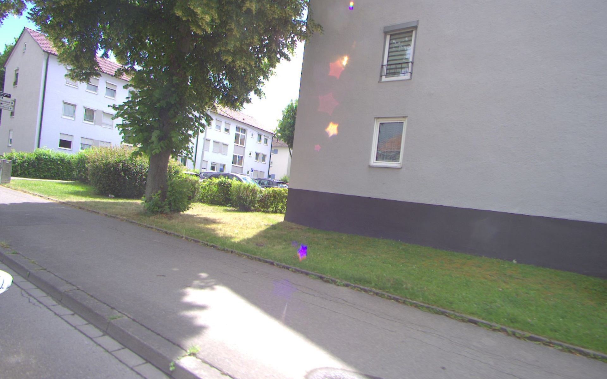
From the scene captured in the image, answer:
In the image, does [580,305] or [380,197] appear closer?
[580,305]

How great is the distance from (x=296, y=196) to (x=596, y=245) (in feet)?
25.2

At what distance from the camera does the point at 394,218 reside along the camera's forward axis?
28.9ft

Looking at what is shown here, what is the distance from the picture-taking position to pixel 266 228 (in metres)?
9.11

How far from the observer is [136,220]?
8.19 m

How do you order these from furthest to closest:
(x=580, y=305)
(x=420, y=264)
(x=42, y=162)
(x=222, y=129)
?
1. (x=222, y=129)
2. (x=42, y=162)
3. (x=420, y=264)
4. (x=580, y=305)

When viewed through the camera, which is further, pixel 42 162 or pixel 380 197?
pixel 42 162

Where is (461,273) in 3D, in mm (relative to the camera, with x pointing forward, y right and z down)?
(5804, 2914, 1352)

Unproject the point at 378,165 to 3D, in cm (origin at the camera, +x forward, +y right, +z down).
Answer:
(925, 219, -93)

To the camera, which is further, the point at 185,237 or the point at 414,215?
the point at 414,215

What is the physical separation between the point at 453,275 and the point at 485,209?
285 cm

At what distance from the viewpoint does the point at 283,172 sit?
66.1m

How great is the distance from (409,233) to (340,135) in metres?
3.58

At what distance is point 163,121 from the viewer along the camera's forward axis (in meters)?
9.30

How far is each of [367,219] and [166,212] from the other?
574cm

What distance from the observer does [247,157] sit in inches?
1733

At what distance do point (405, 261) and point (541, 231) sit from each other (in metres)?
3.36

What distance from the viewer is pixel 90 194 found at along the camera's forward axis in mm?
13349

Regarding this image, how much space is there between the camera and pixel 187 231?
742 centimetres

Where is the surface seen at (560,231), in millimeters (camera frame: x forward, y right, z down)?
(6821, 5581, 715)

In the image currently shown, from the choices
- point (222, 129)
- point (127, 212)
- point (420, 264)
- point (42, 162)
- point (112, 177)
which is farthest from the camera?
point (222, 129)

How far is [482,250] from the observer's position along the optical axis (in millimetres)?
7618

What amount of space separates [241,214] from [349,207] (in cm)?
409
